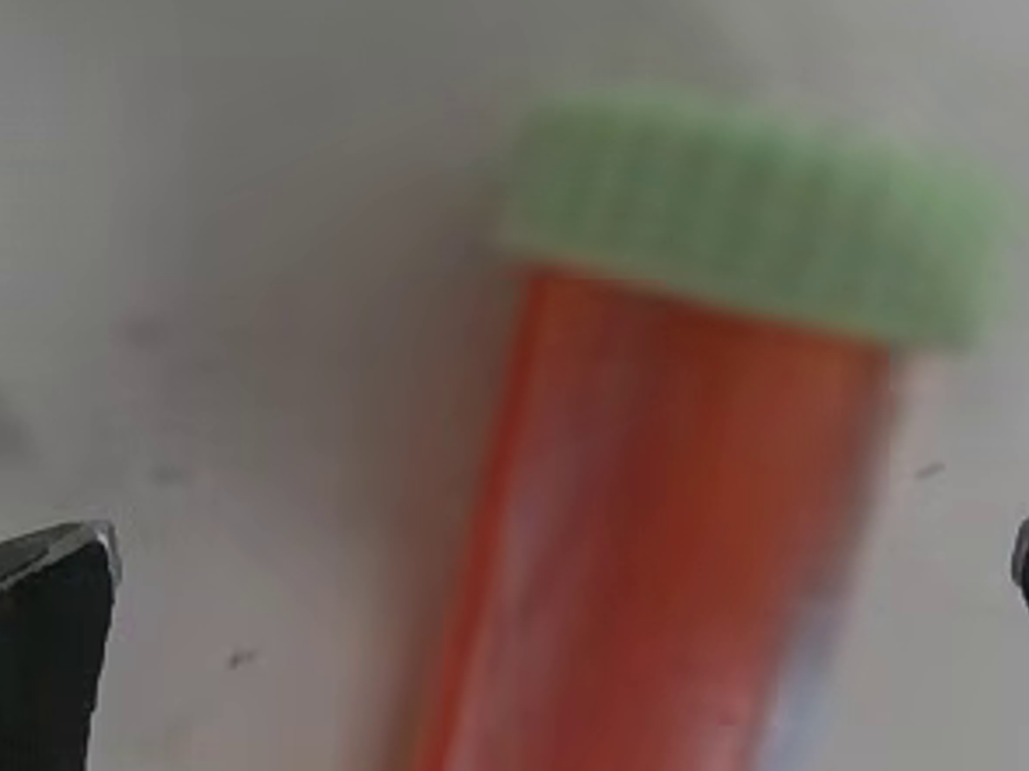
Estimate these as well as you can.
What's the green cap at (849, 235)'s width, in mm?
Looks like 15 mm.
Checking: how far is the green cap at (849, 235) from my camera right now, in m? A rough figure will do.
About 0.11 m.
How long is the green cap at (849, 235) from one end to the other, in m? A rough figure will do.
It's 0.04 m long.
